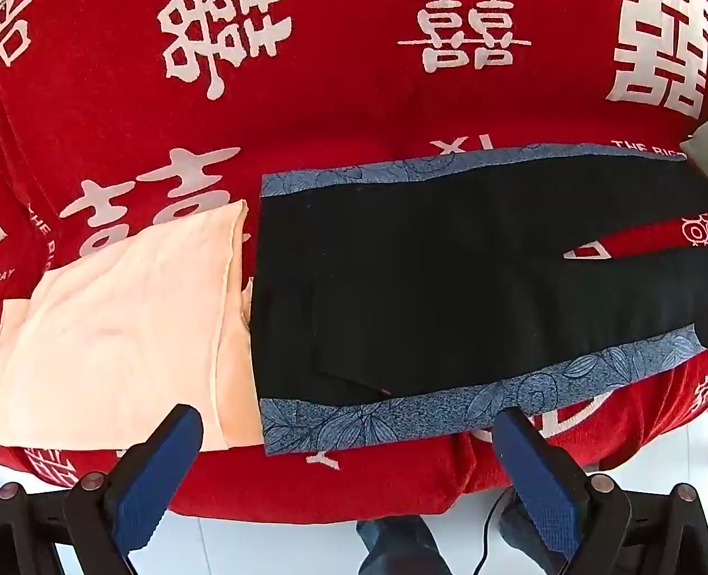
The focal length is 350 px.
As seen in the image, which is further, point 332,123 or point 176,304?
point 332,123

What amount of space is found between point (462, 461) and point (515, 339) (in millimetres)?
146

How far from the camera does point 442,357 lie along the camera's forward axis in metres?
0.35

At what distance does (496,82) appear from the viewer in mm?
448

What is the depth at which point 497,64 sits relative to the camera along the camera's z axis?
16.64 inches

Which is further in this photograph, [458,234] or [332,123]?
[332,123]

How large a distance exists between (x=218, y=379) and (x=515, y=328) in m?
0.34

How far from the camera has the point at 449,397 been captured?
337 millimetres

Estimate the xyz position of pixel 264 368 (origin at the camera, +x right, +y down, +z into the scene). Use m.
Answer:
(-0.097, 0.088, 0.366)

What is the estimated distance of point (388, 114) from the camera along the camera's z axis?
503mm

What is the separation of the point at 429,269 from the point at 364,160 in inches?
8.68

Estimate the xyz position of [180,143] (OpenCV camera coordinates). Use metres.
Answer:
(-0.292, -0.250, 0.508)

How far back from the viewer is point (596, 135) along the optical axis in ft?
1.59

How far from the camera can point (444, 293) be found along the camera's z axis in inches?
15.14

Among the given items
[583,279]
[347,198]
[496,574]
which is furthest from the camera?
[496,574]

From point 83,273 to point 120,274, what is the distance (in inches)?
4.28

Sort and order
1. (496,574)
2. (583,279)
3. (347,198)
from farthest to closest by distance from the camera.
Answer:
(496,574) > (347,198) > (583,279)

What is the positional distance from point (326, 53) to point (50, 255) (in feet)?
2.24

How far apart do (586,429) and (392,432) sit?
23.1 centimetres

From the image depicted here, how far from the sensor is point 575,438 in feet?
1.03

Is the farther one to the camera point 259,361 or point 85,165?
point 85,165

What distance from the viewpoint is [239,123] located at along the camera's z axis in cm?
49.8

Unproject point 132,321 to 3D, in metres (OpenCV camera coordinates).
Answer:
(-0.313, 0.044, 0.422)
